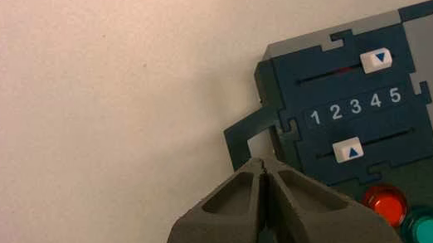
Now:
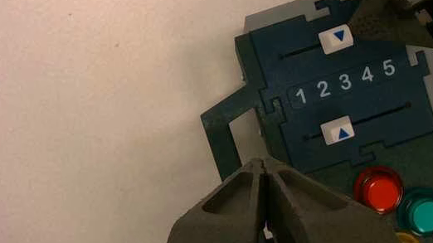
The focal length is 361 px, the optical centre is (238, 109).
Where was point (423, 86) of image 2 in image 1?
[426, 113]
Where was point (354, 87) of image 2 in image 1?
[364, 111]
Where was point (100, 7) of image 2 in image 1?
[132, 30]
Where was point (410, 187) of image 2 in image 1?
[413, 205]
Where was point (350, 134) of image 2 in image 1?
[359, 154]
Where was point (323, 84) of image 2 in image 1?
[336, 107]
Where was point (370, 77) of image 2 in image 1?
[378, 103]
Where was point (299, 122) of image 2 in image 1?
[312, 141]
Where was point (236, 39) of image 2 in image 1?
[259, 64]
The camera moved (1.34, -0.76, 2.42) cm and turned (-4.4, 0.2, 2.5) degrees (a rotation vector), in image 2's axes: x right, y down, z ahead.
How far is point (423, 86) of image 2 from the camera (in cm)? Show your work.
Same point in image 1: (426, 113)
Lens distortion: small
Without the rotation = (426, 113) rotated by (4.4, -0.2, -2.5) degrees = (424, 77)
Parallax in y = 77 - 86 = -9 px, too small to triangulate
Depth by eye ≈ 23.4 cm
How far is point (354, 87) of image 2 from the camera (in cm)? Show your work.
Same point in image 1: (364, 111)
Lens distortion: small
Without the rotation = (364, 111) rotated by (4.4, -0.2, -2.5) degrees = (362, 78)
Parallax in y = 78 - 87 = -9 px, too small to triangulate
Depth by eye ≈ 23.3 cm
